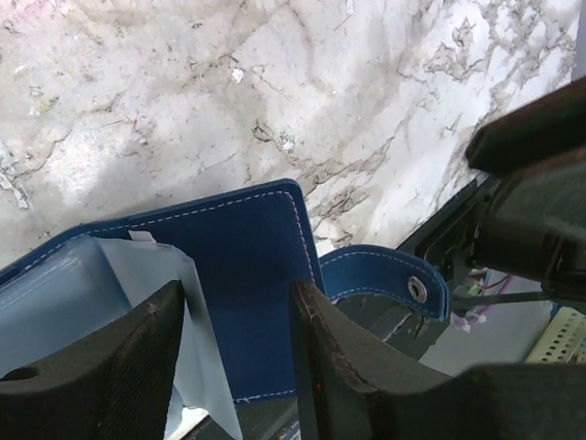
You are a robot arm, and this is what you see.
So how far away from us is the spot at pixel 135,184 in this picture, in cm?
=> 16.5 cm
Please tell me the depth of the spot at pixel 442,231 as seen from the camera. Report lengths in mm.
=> 365 mm
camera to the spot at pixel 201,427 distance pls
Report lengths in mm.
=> 222 mm
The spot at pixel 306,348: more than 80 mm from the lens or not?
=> Yes
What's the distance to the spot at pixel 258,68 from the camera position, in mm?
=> 198 mm
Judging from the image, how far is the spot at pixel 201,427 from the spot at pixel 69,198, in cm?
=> 13.8 cm
